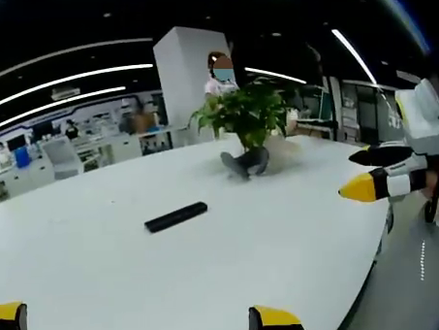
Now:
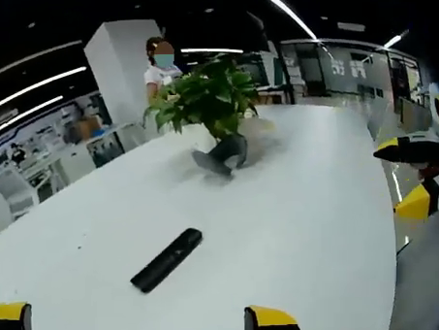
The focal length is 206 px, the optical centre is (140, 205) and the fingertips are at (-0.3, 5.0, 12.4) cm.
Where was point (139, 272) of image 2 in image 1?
[152, 219]
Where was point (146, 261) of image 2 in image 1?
[161, 215]
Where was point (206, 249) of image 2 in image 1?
[208, 218]
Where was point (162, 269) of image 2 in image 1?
[170, 221]
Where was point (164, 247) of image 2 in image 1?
[177, 209]
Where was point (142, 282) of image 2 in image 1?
[152, 225]
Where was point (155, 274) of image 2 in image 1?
[163, 222]
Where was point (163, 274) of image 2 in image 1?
[170, 224]
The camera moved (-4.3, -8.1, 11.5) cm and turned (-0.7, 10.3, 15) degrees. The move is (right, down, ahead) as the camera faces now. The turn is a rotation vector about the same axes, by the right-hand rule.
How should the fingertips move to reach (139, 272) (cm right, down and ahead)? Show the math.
Same point in image 1: (152, 219)
Lens distortion: small
Without the rotation = (152, 219) rotated by (0.7, -10.3, -15) degrees = (118, 218)
Parallax in y = 218 - 272 = -54 px
Pixels from centre = 218 - 205 = 13 px
Depth = (focal length * move down - pixels from centre * move ahead) / parallax = (206 * (-8.1) - 13 * 11.5) / (-54) = (-1668.6 - 149.5) / (-54) = -1818.1 / (-54) = 33.7 cm
Right of the camera ~ -0.2 cm
Down from the camera ~ 11.3 cm
From the fingertips = (right, down, depth) - fingertips = (-0.2, 11.3, 33.7) - (-0.3, 5.0, 12.4) = (0.1, 6.3, 21.3) cm
Between the fingers? no
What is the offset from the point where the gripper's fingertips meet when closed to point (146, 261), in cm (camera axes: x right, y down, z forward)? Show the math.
Same point in image 1: (161, 215)
Lens distortion: small
Without the rotation = (161, 215) rotated by (0.7, -10.3, -15) degrees = (126, 212)
Parallax in y = 212 - 261 = -49 px
Pixels from centre = 212 - 205 = 7 px
Depth = (focal length * move down - pixels from centre * move ahead) / parallax = (206 * (-8.1) - 7 * 11.5) / (-49) = (-1668.6 - 80.5) / (-49) = -1749.1 / (-49) = 35.7 cm
Right of the camera ~ 1.1 cm
Down from the camera ~ 10.0 cm
From the fingertips = (right, down, depth) - fingertips = (1.1, 10.0, 35.7) - (-0.3, 5.0, 12.4) = (1.4, 5.0, 23.3) cm
Between the fingers? no
